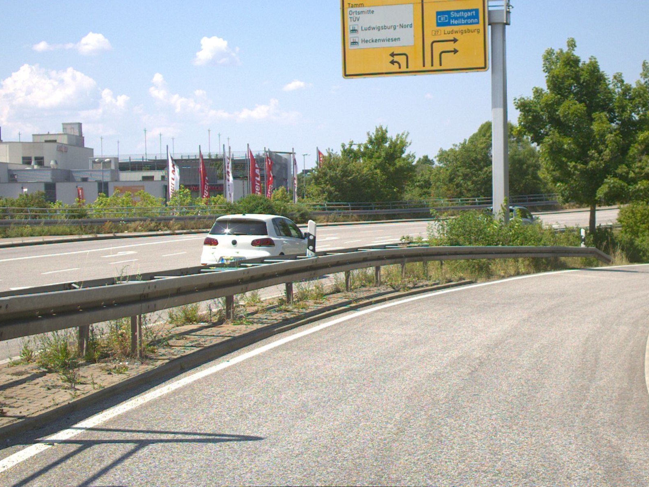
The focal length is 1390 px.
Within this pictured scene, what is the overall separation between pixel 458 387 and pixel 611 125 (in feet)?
118

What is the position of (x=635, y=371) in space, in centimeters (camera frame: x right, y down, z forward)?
(328, 133, 1465)

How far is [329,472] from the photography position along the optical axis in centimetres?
842

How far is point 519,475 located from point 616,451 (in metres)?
1.20

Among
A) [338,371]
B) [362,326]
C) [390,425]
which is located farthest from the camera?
[362,326]

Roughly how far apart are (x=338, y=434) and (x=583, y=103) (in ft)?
129

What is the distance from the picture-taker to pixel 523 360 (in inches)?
605

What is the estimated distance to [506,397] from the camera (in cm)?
1218

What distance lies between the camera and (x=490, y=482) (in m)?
8.22

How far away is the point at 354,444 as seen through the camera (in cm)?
954

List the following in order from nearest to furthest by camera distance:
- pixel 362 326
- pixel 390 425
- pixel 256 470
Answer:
1. pixel 256 470
2. pixel 390 425
3. pixel 362 326

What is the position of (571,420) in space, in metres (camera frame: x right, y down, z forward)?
(1.95, 1.38, 10.98)

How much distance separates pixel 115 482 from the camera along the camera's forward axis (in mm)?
7930

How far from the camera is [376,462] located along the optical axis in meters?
8.85

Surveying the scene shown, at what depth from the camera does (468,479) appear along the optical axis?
27.6ft

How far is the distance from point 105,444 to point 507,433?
2945 mm

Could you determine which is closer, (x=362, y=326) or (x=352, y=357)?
(x=352, y=357)

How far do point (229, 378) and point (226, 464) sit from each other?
4.46 meters

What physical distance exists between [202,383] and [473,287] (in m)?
17.1

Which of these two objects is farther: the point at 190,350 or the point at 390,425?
the point at 190,350

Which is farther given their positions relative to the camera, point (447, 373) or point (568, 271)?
point (568, 271)

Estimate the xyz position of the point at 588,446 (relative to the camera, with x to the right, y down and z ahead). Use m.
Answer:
(1.83, 1.39, 9.64)

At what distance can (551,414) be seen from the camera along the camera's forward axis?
36.7 ft
